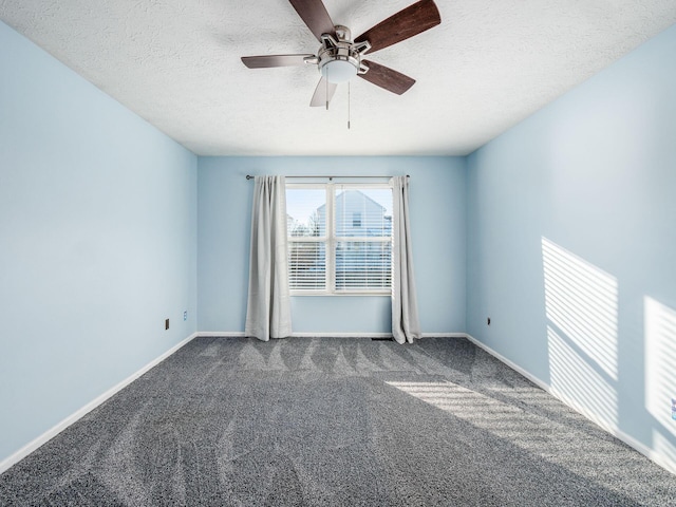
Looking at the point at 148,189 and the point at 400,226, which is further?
the point at 400,226

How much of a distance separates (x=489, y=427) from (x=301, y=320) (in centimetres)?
251

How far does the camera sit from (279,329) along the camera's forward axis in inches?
156

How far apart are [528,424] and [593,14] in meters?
2.45

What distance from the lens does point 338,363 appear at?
321 centimetres

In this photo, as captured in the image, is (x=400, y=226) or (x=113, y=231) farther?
(x=400, y=226)

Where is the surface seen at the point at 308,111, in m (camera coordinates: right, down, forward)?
(-0.25, -1.24, 2.73)

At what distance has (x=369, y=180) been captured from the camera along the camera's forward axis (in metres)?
4.11

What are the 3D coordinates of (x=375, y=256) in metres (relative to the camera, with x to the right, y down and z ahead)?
(0.50, 0.03, 4.15)

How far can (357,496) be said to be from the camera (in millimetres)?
1508

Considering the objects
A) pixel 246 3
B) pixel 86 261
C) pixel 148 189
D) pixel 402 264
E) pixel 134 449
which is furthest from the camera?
pixel 402 264

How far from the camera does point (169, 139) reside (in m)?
3.41

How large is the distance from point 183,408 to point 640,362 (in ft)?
9.89

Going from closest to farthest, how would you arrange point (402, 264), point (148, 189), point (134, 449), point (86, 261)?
point (134, 449)
point (86, 261)
point (148, 189)
point (402, 264)

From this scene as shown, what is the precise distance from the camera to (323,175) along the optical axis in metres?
4.08

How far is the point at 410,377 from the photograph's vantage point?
9.49ft

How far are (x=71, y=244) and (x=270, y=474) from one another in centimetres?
197

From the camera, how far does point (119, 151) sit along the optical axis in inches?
103

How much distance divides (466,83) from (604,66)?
2.74ft

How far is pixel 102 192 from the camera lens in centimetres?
243

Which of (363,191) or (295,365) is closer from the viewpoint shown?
(295,365)

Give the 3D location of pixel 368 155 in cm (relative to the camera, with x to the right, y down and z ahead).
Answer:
(39, -127, 407)

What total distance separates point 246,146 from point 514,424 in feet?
12.0
